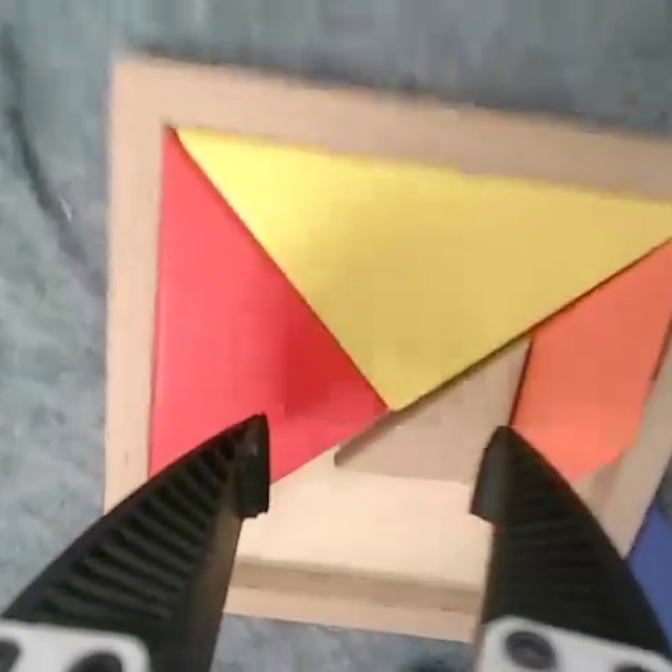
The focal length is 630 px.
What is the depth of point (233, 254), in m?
0.123
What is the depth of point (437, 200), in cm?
11.7
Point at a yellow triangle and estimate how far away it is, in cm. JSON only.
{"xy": [426, 265], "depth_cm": 12.3}
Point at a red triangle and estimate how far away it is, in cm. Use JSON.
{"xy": [242, 350], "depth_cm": 13.1}
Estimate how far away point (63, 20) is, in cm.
11.5
